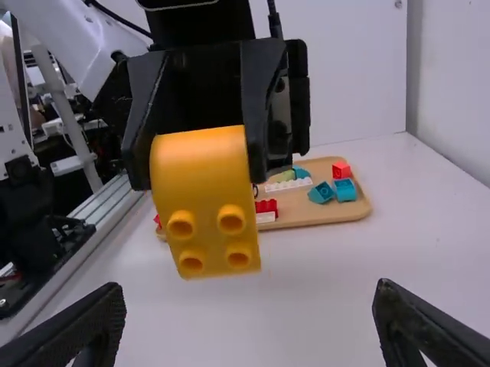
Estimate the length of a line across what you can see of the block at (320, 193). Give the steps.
Physical span ≈ 4.3 cm
Edges: (311, 200), (331, 187)
Apparent span = sqrt((331 - 311)^2 + (200 - 187)^2) = 24 px
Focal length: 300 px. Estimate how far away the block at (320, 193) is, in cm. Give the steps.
Distance from the camera = focal length * physical span / apparent span = 300 * 4.3 / 24 = 53.8 cm
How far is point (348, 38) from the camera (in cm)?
70.3
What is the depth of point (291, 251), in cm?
43.8
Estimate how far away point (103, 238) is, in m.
0.553
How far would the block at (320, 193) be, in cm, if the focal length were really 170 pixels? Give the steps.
Distance from the camera = focal length * physical span / apparent span = 170 * 4.3 / 24 = 30.5 cm
